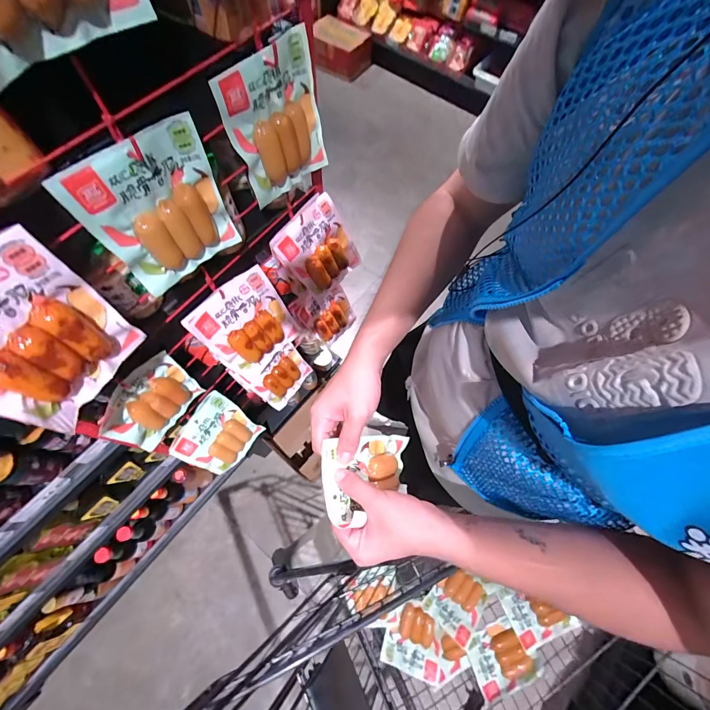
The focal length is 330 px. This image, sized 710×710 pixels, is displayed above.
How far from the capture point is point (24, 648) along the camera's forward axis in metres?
0.844

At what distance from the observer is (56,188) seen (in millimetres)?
259

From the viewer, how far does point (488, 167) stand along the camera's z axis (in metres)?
0.286

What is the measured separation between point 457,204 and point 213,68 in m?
0.274

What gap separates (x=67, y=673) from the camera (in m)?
1.042

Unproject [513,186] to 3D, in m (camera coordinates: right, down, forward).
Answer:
(0.141, -0.149, 0.294)

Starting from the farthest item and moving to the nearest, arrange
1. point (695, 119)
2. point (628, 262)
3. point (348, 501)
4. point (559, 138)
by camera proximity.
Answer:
point (348, 501) > point (559, 138) > point (628, 262) > point (695, 119)

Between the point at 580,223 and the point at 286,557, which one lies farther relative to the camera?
the point at 286,557

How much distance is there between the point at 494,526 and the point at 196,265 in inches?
17.55

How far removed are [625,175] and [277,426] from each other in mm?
1173

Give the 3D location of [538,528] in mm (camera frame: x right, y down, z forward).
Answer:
(189, 179, 340)

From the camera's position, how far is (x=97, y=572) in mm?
905

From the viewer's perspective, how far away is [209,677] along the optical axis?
1063 mm

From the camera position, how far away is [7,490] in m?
0.547

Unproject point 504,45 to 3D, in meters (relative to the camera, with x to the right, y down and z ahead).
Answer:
(0.842, -1.741, 1.866)

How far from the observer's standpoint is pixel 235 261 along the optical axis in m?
0.479

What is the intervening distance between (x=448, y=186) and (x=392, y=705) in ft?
3.401

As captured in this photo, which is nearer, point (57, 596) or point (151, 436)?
point (151, 436)

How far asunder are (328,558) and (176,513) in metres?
0.548

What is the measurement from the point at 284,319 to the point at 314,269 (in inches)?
3.99

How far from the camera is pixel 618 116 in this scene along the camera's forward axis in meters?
0.170

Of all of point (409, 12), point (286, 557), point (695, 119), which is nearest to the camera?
point (695, 119)

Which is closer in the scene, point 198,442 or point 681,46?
point 681,46
